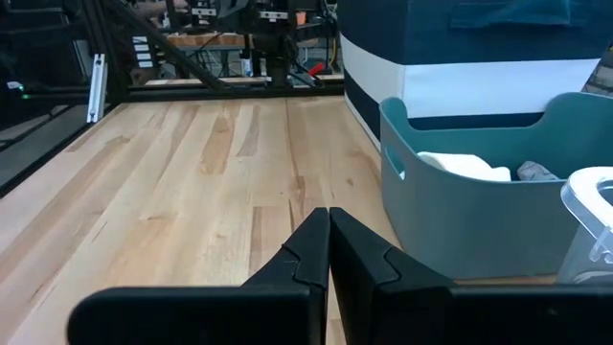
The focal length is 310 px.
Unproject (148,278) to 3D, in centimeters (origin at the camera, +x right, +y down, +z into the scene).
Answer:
(-14.4, 9.7, 28.6)

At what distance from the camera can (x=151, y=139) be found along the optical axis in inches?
20.87

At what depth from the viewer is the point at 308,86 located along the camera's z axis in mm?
732

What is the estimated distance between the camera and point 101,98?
2.023ft

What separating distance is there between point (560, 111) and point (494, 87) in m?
0.09

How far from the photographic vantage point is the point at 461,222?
0.767 ft

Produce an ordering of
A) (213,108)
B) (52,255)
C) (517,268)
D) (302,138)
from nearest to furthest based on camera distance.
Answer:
(517,268), (52,255), (302,138), (213,108)

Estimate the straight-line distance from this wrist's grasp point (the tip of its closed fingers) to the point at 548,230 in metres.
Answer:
0.21

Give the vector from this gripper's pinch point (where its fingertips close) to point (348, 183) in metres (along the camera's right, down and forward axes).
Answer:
(0.047, -0.005, 0.308)

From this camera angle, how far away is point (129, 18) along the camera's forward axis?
0.63 m

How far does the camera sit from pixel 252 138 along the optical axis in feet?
1.75

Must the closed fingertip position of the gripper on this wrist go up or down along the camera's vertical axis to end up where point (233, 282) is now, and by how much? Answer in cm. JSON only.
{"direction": "down", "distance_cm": 8.0}

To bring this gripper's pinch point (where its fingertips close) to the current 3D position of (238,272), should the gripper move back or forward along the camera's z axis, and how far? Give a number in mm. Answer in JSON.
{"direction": "forward", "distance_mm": 182}

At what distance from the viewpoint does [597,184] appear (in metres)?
0.15

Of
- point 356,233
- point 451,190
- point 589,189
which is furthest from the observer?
point 451,190

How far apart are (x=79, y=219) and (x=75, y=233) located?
24 mm

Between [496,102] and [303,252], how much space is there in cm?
40.8

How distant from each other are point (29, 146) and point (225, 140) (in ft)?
1.06

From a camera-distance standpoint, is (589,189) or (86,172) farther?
(86,172)

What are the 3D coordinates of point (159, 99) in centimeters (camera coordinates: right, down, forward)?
(-32.8, -16.8, 70.0)

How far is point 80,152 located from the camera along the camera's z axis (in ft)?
1.61

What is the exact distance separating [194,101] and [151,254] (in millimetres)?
468

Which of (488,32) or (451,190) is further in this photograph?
(488,32)

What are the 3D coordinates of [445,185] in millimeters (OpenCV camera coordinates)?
(102, 9, 224)

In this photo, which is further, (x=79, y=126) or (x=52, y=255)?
(x=79, y=126)

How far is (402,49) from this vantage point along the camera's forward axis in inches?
13.60

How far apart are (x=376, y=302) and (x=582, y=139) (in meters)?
0.45
